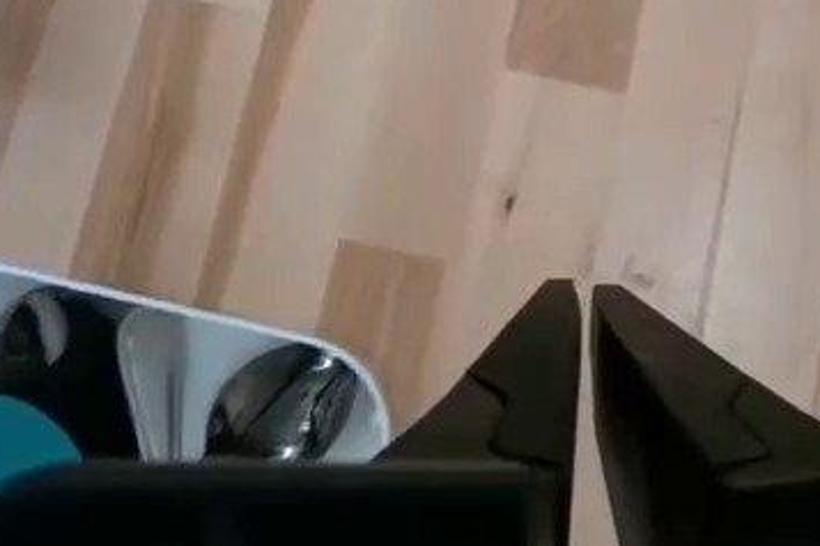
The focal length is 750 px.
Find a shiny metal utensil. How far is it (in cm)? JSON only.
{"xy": [283, 402], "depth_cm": 24.4}
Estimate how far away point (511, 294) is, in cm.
26.4
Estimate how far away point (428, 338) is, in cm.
26.0
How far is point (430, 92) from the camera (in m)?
0.272
